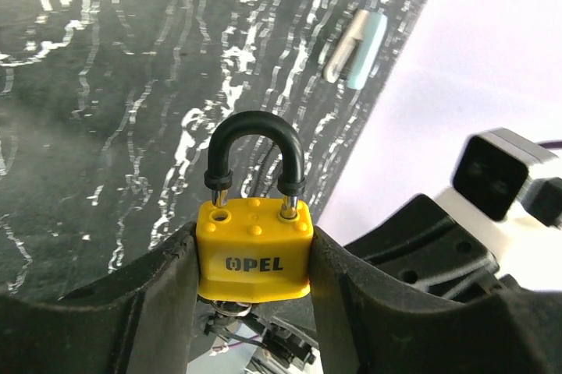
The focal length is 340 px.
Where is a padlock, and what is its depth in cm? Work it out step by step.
Location: (254, 230)
Edges: (200, 207), (307, 207)
Apparent size = 307 - 200 = 107 px
Real size ≈ 4.2 cm
Depth = focal length × real size / apparent size = 340 × 4.2 / 107 = 13.3 cm
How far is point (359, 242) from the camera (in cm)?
19.2
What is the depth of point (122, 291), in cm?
7.4
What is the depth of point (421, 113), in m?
0.726
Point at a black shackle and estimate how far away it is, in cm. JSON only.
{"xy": [254, 122], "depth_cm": 10.6}
